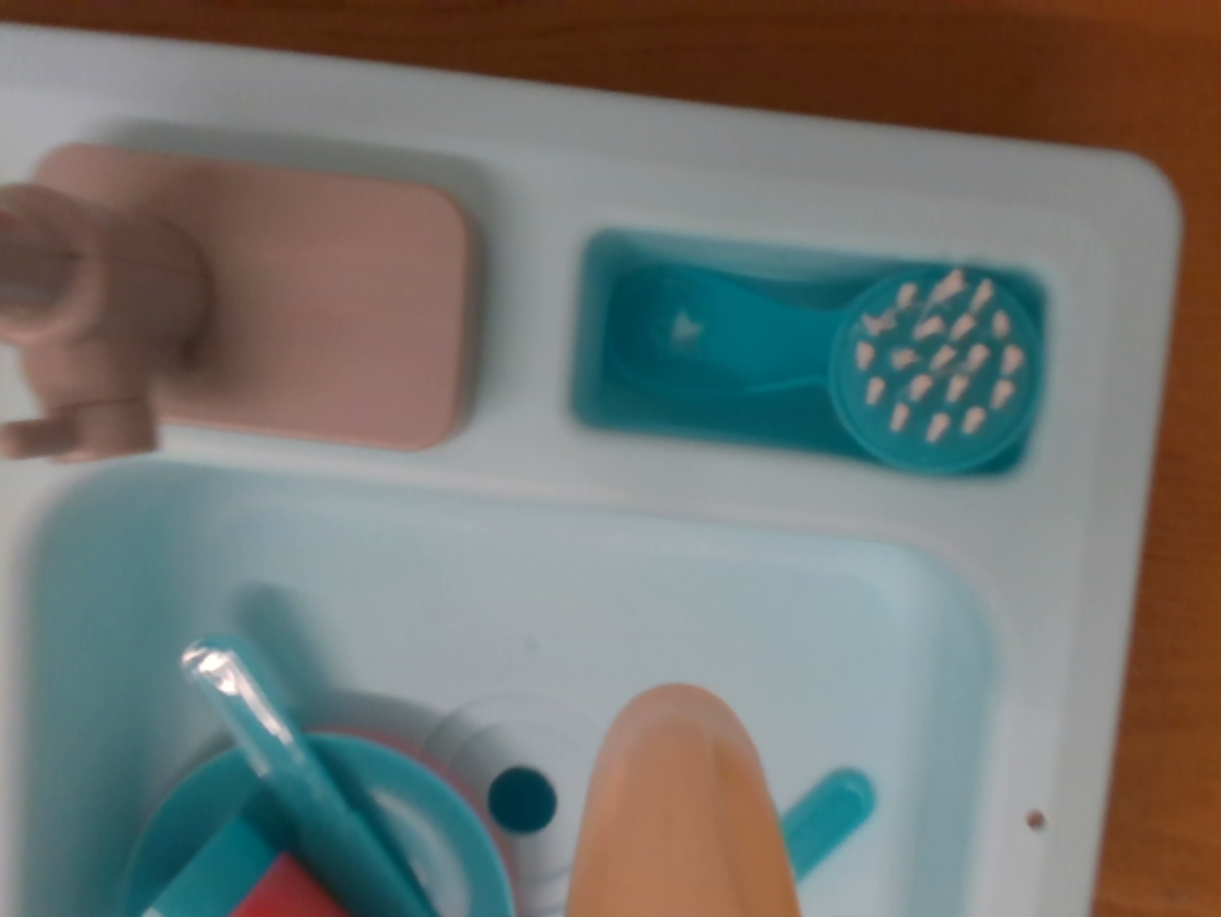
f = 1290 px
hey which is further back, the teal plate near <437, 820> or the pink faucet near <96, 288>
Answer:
the teal plate
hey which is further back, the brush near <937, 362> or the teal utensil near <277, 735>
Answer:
the teal utensil
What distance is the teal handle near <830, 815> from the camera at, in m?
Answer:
0.326 metres
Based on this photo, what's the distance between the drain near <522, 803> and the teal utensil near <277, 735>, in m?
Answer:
0.063 metres
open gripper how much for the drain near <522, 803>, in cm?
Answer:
1.7 centimetres
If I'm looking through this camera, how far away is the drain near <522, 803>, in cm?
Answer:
33.5 centimetres
